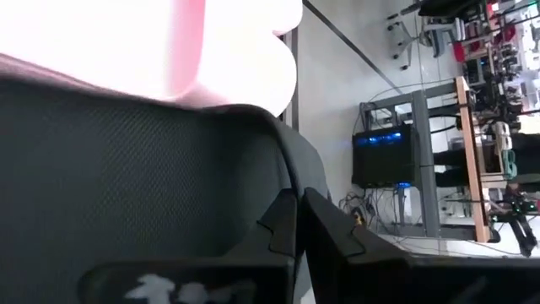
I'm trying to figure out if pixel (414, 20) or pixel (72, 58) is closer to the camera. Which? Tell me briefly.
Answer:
Between pixel (414, 20) and pixel (72, 58), the lens is nearest to pixel (72, 58).
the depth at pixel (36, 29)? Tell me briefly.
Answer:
Seen from the camera, pixel (36, 29) lies at a depth of 12 cm.
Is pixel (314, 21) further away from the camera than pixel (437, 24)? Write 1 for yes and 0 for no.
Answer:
0
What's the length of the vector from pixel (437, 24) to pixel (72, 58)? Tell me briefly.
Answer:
The Euclidean distance from pixel (437, 24) to pixel (72, 58) measures 402 cm.
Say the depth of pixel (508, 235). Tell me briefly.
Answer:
The camera sees pixel (508, 235) at a depth of 202 cm.
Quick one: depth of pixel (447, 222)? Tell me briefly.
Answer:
Along the camera's viewing axis, pixel (447, 222) is 215 cm out.
